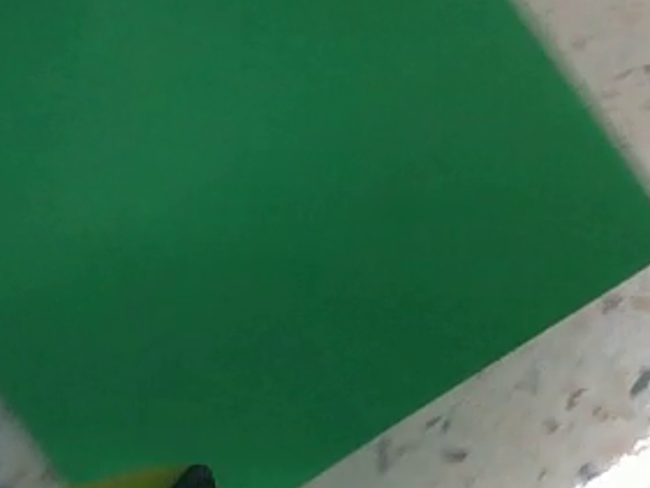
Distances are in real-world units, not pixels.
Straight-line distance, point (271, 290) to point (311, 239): 1.0 cm.
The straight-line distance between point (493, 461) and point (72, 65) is 9.0 cm.
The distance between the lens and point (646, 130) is 14.7 cm.
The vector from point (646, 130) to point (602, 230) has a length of 4.7 cm.
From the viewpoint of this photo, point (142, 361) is 13.9 cm away.
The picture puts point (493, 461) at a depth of 14.9 cm.
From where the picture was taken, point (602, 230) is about 10.9 cm away.
